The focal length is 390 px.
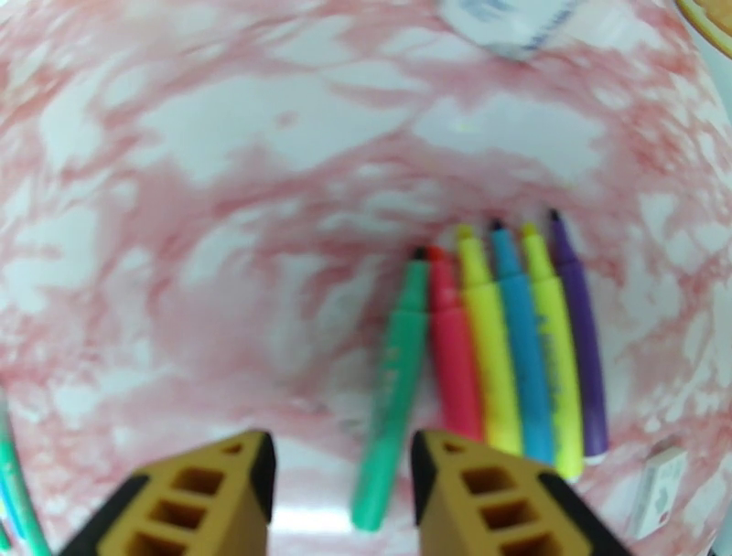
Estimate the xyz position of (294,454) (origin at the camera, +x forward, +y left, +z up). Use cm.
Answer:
(14.3, 2.2, -7.9)

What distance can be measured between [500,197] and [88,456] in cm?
24.1

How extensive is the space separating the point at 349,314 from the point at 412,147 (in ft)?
0.252

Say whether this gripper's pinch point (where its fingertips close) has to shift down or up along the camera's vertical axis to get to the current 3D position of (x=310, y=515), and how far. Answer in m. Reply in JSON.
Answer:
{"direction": "down", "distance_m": 0.061}

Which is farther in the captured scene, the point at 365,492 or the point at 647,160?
the point at 647,160

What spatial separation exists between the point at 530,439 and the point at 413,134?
5.53 inches

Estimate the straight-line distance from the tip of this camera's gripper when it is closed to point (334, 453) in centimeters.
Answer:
6.1

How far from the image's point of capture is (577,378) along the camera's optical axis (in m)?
0.133

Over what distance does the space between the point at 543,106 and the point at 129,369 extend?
0.240m

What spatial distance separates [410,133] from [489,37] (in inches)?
2.82

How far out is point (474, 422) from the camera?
132mm

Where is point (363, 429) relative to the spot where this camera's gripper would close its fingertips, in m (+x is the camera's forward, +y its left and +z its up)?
(0.055, -0.005, -0.018)

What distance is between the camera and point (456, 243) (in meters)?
0.155

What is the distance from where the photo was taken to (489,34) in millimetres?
155

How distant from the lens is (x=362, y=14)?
17.3cm

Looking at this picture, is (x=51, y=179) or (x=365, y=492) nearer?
(x=365, y=492)

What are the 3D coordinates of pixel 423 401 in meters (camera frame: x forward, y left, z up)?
(0.146, -0.031, -0.056)

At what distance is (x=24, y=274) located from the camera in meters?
0.154

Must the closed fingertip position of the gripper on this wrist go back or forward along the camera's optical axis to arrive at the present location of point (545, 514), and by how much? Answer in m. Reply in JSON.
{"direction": "back", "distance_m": 0.044}

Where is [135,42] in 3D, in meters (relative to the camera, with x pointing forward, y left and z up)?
(0.174, 0.128, 0.134)

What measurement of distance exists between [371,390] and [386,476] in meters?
0.036

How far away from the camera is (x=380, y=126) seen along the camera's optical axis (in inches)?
6.41

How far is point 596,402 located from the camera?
0.130 m

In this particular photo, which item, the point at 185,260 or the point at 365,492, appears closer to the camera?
the point at 365,492

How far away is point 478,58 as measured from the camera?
0.169m
